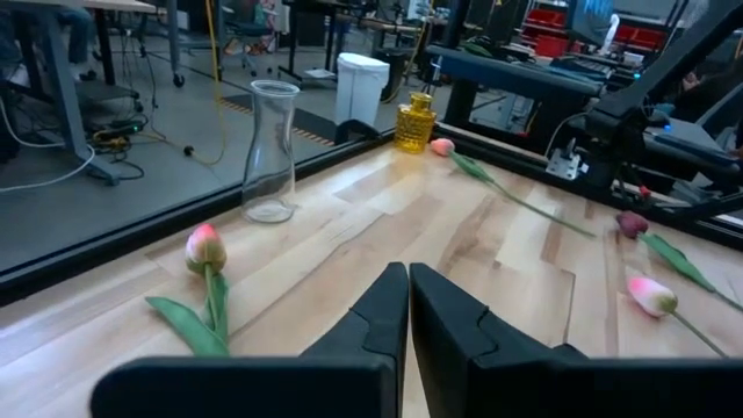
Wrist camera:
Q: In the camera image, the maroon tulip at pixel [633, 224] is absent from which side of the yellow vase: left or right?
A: left
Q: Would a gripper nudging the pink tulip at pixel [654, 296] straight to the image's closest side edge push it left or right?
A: right
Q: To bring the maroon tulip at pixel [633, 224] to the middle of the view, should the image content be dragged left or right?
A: left
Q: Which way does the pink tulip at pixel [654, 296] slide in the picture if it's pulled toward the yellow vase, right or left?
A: left
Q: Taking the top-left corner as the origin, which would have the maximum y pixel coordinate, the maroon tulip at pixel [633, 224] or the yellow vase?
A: the maroon tulip
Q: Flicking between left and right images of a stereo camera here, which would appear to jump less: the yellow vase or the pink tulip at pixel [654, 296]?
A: the yellow vase
